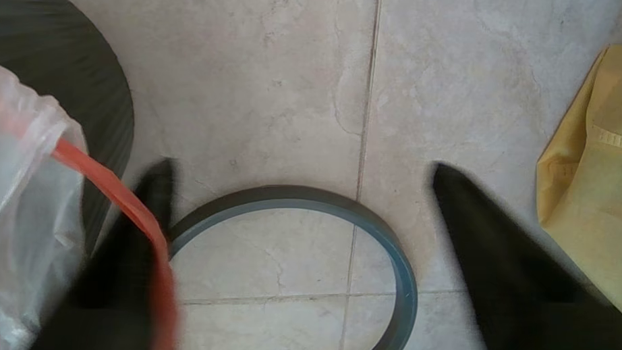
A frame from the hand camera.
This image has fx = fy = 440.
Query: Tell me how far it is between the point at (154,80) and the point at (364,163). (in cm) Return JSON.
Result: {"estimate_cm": 17.6}
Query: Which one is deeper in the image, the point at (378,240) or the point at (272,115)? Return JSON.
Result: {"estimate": "point at (378,240)"}
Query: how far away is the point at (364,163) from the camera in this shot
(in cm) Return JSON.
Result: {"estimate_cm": 35.8}
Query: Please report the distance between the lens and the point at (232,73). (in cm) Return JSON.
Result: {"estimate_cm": 31.0}
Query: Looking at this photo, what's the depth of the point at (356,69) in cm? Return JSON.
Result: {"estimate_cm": 32.5}
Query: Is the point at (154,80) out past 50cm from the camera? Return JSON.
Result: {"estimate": false}
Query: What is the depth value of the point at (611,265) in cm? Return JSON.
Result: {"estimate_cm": 34.8}
